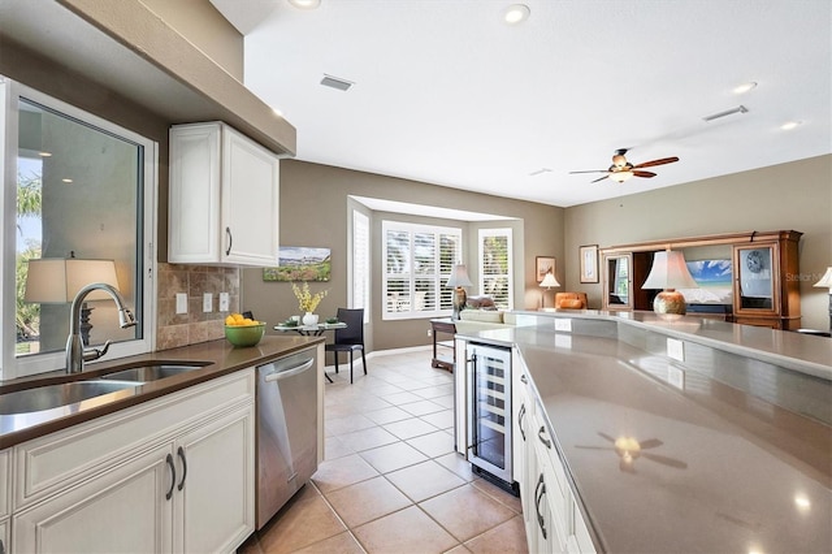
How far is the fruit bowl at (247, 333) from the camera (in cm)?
213.3
